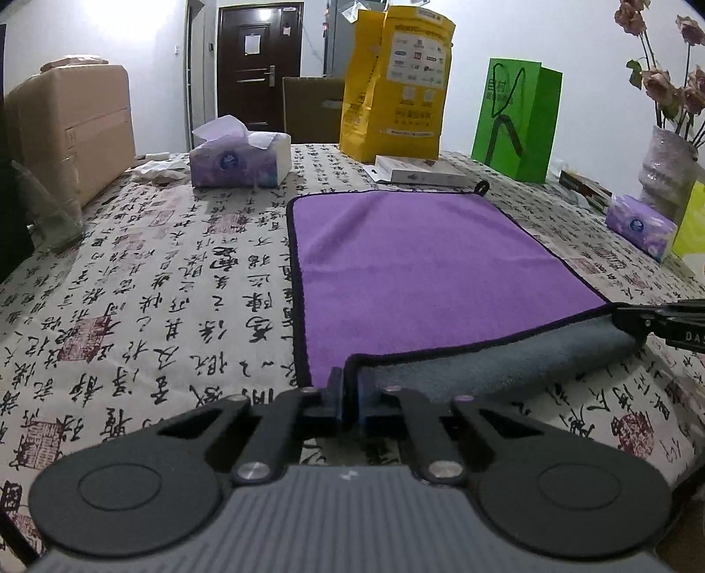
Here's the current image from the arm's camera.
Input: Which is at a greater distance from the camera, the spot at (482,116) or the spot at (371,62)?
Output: the spot at (482,116)
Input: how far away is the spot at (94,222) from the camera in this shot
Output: about 0.34 metres
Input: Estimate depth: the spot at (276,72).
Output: about 3.70 metres
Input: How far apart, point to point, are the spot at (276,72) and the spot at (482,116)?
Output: about 4.24 metres
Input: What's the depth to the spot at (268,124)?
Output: about 4.11 metres
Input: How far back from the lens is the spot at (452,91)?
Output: about 1.54 metres
